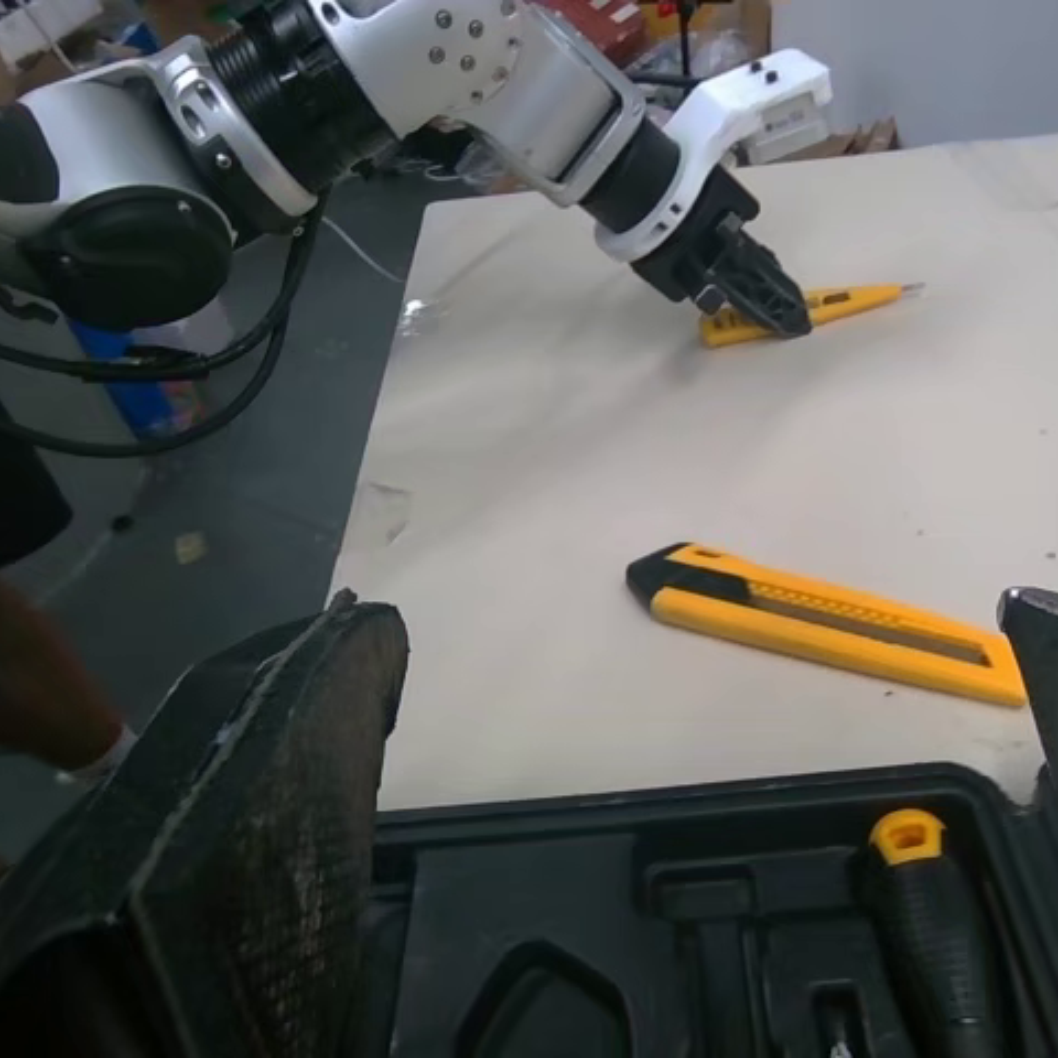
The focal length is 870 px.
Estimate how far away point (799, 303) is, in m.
0.415
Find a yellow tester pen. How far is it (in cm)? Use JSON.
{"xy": [702, 589], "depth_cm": 29.8}
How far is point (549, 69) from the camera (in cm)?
32.6
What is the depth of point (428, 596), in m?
0.323
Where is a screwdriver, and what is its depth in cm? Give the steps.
Position in the image: (918, 893)
Edge pixels: (887, 958), (984, 920)
Span in the image = sqrt((984 - 887)**2 + (958 - 920)**2) = 104 px
Real span ~ 2.4 cm
Distance from the camera = focal length * real span / span in the image = 870 * 2.4 / 104 = 20.1 cm
